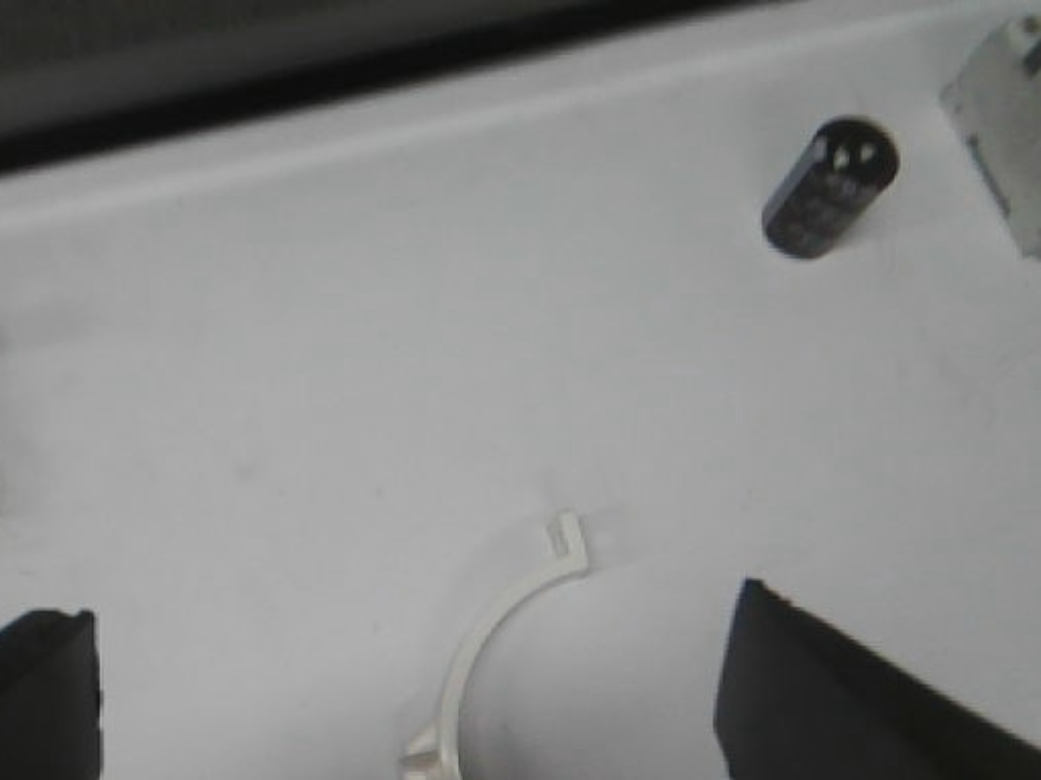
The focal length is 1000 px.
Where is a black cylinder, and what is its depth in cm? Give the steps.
Location: (846, 163)
Endpoints: (774, 245), (879, 128)
Span in pixels = √((879 - 774)² + (245 - 128)²) = 157 px
Real span ≈ 5.2 cm
Depth = focal length · real span / span in pixels = 1000 · 5.2 / 157 = 33.1 cm
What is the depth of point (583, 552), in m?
0.32
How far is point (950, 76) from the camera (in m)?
0.40
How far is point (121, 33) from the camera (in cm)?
32.4
